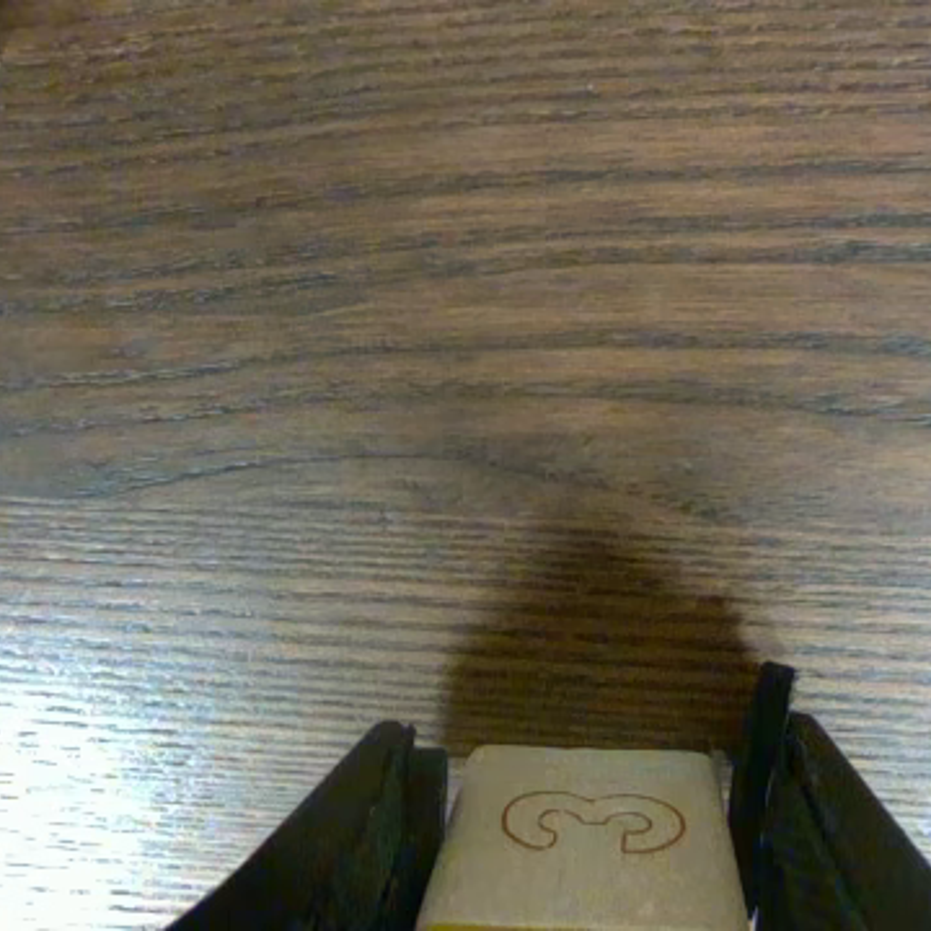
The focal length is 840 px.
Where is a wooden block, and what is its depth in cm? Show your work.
Position in the image: (588, 849)
Edges: (448, 839), (727, 839)
Size in pixels = 727 − 448 = 279 px
True size ≈ 2.8 cm
Depth = focal length × true size ÷ size in pixels = 840 × 2.8 ÷ 279 = 8.4 cm
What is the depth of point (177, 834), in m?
0.109
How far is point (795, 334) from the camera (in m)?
0.089
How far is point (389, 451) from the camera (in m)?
0.096
